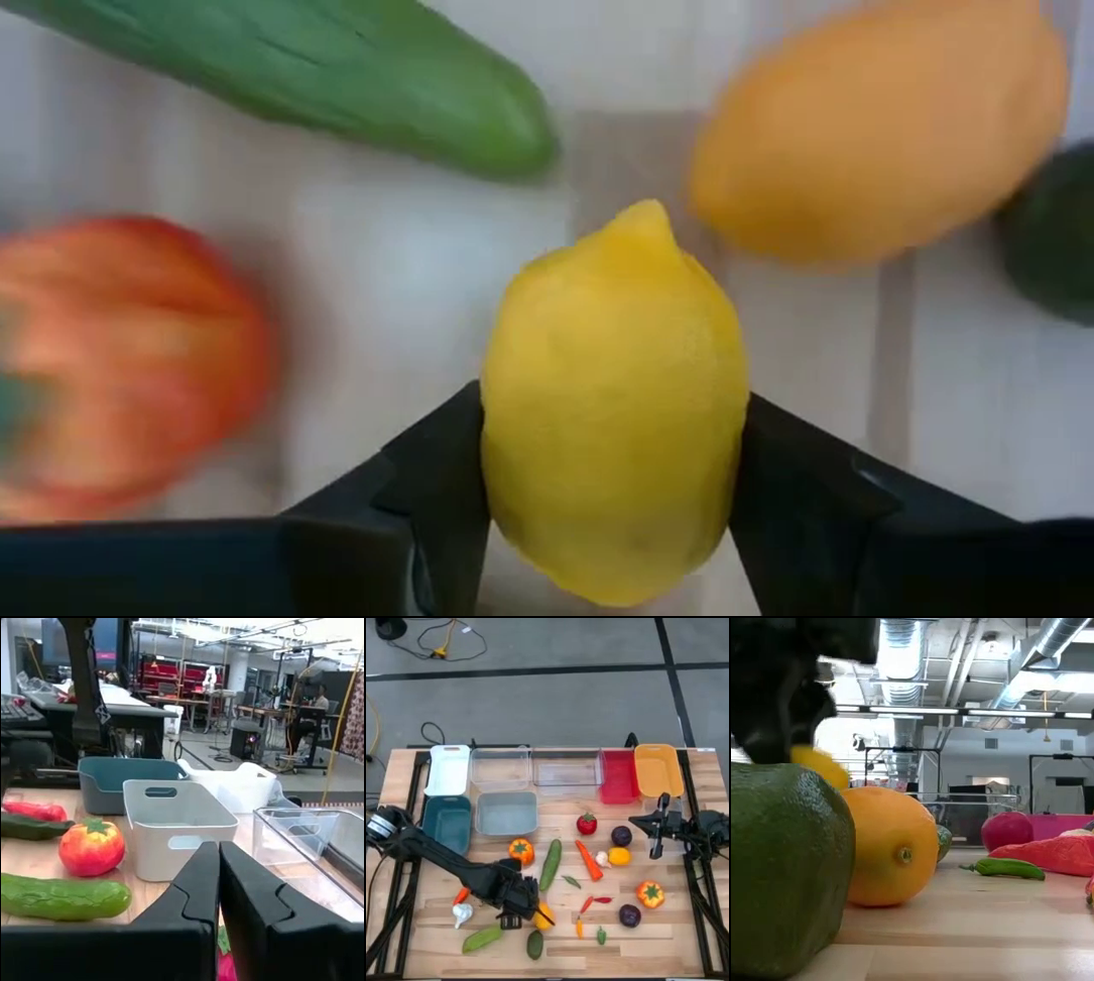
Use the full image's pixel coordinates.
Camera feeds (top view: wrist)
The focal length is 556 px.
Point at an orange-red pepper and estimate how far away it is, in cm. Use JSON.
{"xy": [118, 369], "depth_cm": 12.3}
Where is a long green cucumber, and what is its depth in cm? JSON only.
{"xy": [326, 61], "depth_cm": 13.8}
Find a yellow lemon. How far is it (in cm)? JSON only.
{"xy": [618, 403], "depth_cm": 8.3}
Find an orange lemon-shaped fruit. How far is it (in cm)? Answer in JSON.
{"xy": [881, 126], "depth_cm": 11.5}
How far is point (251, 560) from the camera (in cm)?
3.6
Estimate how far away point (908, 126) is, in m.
0.114
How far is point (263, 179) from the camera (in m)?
0.176
